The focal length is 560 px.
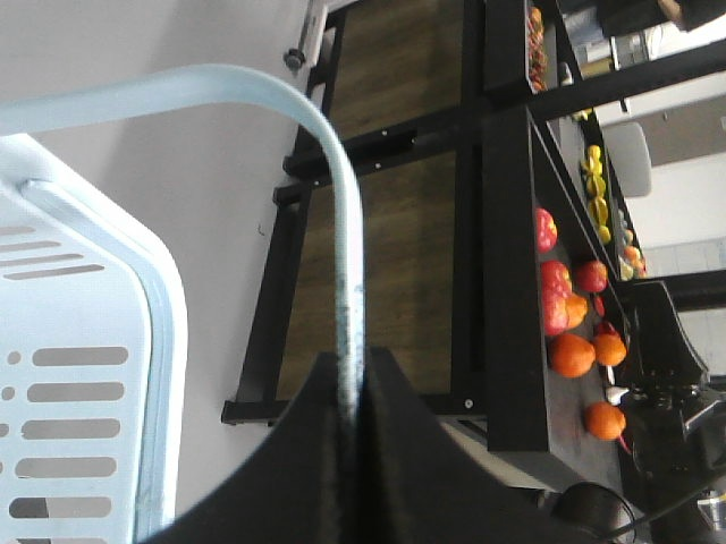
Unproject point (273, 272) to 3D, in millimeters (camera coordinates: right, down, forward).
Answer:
(-203, 68, 1533)

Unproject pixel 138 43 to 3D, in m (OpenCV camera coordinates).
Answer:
(-0.486, -0.476, 1.314)

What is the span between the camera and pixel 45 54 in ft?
3.64

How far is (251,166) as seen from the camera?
1.58m

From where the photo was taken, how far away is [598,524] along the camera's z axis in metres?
0.42

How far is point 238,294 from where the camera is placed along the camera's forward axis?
1454mm

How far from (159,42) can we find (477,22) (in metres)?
0.83

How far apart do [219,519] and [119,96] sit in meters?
0.10

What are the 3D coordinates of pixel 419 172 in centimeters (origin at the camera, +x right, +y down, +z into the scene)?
(17.5, -18.5, 138.1)

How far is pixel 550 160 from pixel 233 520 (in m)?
1.42

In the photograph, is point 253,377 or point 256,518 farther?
point 253,377

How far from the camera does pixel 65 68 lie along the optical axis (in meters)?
1.14

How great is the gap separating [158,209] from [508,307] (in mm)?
794

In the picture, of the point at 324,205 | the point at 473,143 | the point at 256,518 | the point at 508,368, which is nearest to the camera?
the point at 256,518

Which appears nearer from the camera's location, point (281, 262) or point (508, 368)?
point (508, 368)

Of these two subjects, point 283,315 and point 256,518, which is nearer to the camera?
point 256,518

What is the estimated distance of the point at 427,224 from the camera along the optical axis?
1291 millimetres

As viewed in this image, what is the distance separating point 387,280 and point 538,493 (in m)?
0.82

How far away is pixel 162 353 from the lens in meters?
0.26

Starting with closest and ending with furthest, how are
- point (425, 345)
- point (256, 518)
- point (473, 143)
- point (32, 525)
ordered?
point (256, 518)
point (32, 525)
point (425, 345)
point (473, 143)

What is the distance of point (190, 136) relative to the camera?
1.40m

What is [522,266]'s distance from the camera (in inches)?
41.24

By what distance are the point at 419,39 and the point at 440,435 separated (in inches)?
67.30
